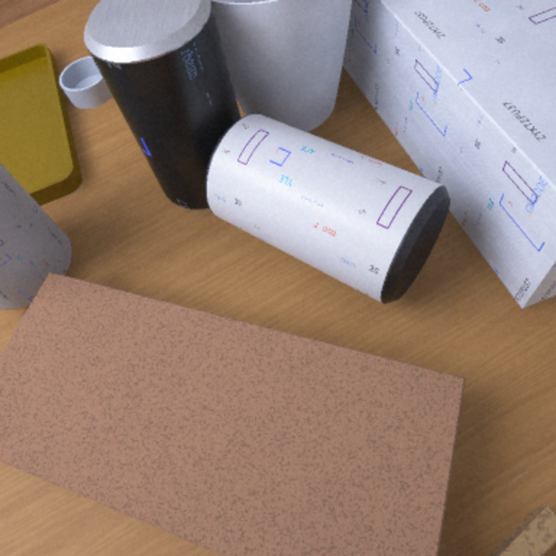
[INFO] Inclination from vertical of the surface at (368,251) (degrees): 39
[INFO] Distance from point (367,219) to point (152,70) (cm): 12
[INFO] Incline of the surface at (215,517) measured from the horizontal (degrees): 0
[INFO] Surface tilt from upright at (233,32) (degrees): 6
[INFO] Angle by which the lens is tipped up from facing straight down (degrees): 30
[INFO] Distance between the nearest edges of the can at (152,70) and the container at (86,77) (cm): 10
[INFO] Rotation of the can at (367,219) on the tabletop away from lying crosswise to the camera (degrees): 35
